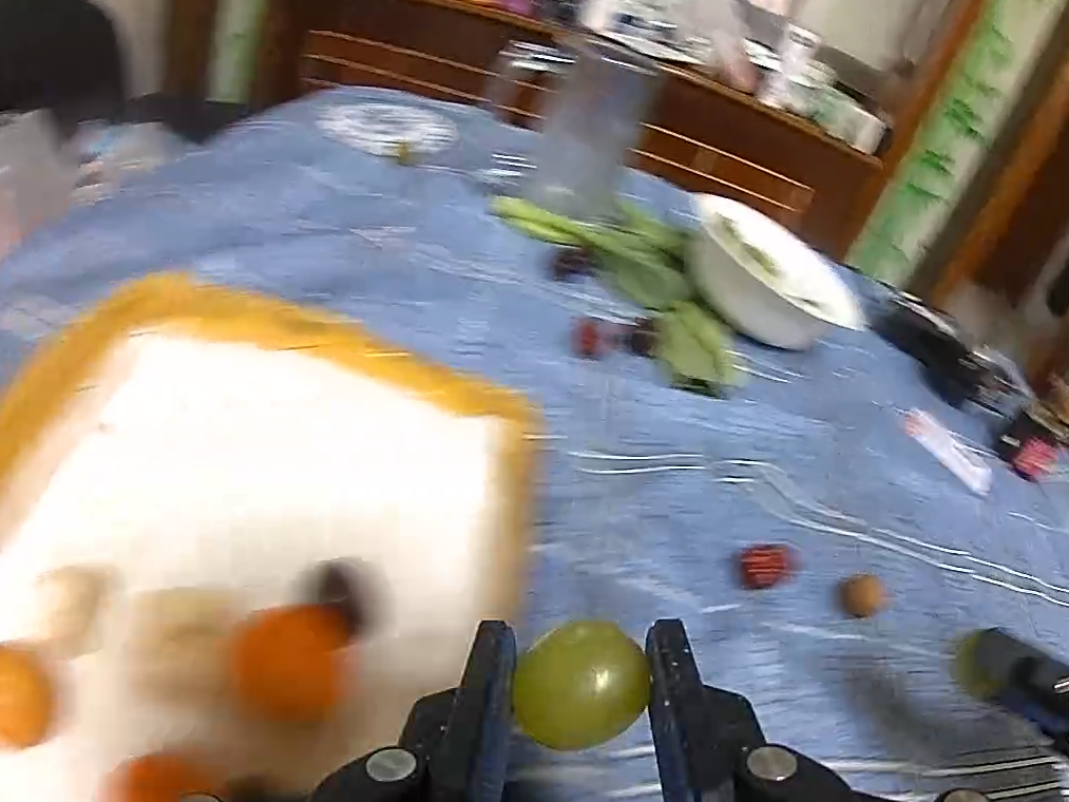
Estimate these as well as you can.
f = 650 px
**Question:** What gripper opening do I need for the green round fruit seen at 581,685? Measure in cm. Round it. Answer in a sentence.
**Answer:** The physical width of the green round fruit seen at 581,685 comes out to 3cm.

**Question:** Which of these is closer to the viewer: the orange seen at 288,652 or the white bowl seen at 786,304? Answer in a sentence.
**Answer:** Of the orange seen at 288,652 and the white bowl seen at 786,304, the lower depth value goes to the orange.

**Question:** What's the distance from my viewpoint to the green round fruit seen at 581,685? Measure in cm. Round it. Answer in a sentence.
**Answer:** The depth of the green round fruit seen at 581,685 is 12cm.

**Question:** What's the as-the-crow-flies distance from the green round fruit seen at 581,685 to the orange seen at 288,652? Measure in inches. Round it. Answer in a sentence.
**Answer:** Taking depth into account, the green round fruit seen at 581,685 and the orange seen at 288,652 are 4in apart.

